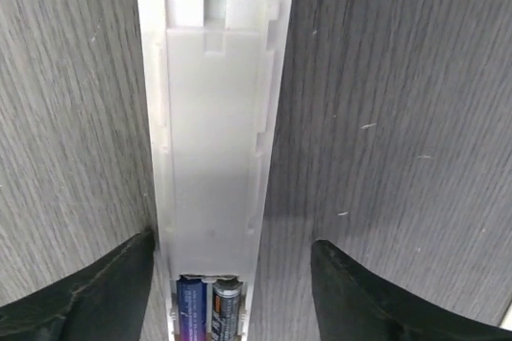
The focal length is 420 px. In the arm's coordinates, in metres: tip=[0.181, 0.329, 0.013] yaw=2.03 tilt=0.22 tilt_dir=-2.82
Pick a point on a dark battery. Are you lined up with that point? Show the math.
Dark battery: pixel (226, 286)
Going straight down, the gripper lands at: (230, 243)
Offset right in the picture ≈ -0.001 m
Offset up in the picture ≈ 0.000 m
Picture right, in the arm's axes = (cos(yaw), sin(yaw)) = (cos(2.03), sin(2.03)) = (-0.443, 0.896)
Picture up, in the arm's axes = (-sin(yaw), cos(yaw)) = (-0.896, -0.443)
Move = offset right · picture right + offset up · picture up = -0.001 · (-0.443, 0.896) + 0.000 · (-0.896, -0.443) = (0.000, -0.001) m
Target = tip + move = (0.181, 0.329) + (0.000, -0.001) = (0.181, 0.328) m
Length of the move = √(0.000² + (-0.001)²) = 0.001 m
Lined up (within 0.02 m)? 0.001 < 0.02, so yes
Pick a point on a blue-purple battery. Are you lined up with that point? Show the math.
Blue-purple battery: pixel (192, 296)
Going straight down, the gripper lands at: (230, 243)
Offset right in the picture ≈ -0.012 m
Offset up in the picture ≈ -0.004 m
Picture right, in the arm's axes = (cos(yaw), sin(yaw)) = (cos(2.03), sin(2.03)) = (-0.443, 0.896)
Picture up, in the arm's axes = (-sin(yaw), cos(yaw)) = (-0.896, -0.443)
Move = offset right · picture right + offset up · picture up = -0.012 · (-0.443, 0.896) + (-0.004) · (-0.896, -0.443) = (0.009, -0.009) m
Target = tip + move = (0.181, 0.329) + (0.009, -0.009) = (0.190, 0.320) m
Length of the move = √(0.009² + (-0.009)²) = 0.013 m
Lined up (within 0.02 m)? 0.013 < 0.02, so yes
